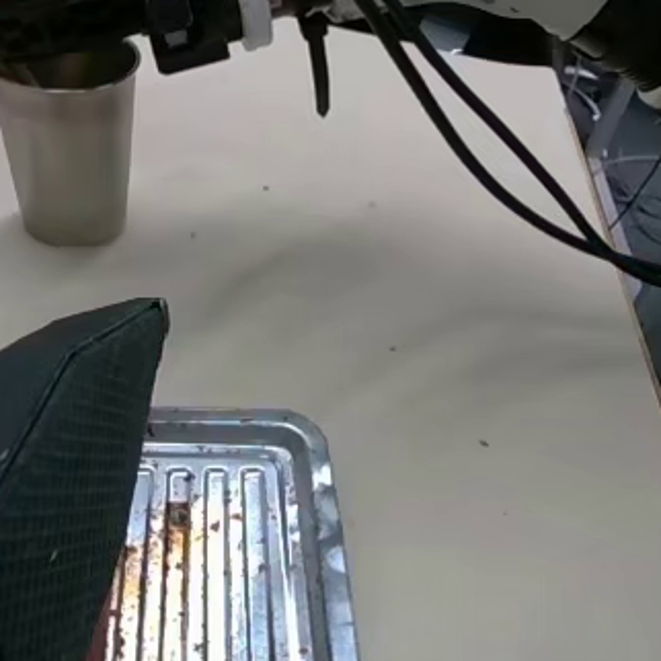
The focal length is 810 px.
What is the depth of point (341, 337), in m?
0.350
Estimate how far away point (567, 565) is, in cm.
28.0
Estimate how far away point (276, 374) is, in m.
0.325
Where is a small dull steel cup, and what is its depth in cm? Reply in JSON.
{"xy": [66, 124], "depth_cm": 31.6}
